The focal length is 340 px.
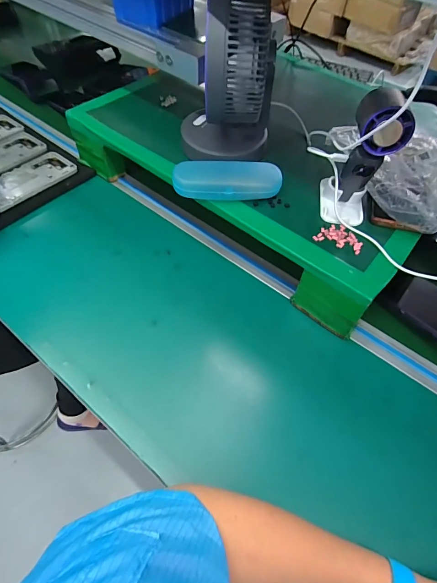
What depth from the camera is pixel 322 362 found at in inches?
18.81

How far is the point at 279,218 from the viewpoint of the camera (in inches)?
19.00

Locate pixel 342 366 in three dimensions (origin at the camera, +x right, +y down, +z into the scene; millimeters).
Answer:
(171, 103, 470)

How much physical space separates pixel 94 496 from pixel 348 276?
979mm

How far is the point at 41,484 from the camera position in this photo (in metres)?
1.01

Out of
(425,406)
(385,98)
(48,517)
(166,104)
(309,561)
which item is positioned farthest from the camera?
(48,517)

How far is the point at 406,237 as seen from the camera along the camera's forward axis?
0.46 m

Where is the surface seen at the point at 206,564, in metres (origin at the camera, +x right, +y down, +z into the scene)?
(-0.008, 0.203, 0.260)

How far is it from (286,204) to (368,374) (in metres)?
0.26

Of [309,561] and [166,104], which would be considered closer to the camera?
[309,561]

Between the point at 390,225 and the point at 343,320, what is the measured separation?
0.479 ft

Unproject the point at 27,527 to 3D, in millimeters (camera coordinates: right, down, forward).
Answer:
(-518, 640, 957)

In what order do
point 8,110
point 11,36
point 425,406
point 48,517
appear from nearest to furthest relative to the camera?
point 425,406 < point 8,110 < point 48,517 < point 11,36

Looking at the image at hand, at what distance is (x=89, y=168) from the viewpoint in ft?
2.18

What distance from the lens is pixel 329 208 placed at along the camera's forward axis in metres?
0.48

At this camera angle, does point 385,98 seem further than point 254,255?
No

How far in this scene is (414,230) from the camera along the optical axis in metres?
0.46

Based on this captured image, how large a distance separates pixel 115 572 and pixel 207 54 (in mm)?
485

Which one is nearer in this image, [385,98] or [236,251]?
[385,98]

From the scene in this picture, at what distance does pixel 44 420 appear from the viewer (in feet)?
3.56

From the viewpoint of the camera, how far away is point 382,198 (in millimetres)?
454

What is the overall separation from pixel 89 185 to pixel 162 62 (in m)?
0.25

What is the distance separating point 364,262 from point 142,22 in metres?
0.53
